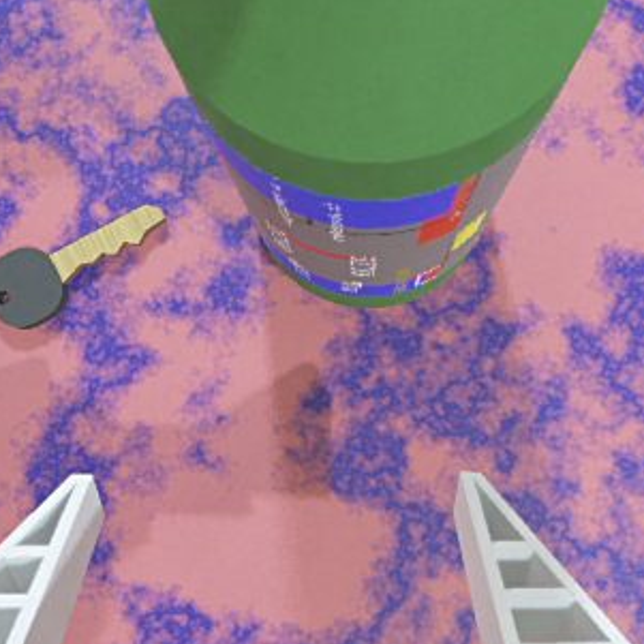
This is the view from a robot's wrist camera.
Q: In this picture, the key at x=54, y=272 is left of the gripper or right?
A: left
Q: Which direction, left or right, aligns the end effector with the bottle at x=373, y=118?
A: right
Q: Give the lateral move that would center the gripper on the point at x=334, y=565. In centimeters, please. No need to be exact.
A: right 1
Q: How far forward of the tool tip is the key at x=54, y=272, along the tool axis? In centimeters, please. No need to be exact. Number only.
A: 8
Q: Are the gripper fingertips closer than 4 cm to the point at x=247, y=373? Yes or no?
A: No
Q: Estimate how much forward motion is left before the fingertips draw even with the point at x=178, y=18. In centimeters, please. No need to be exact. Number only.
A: 1
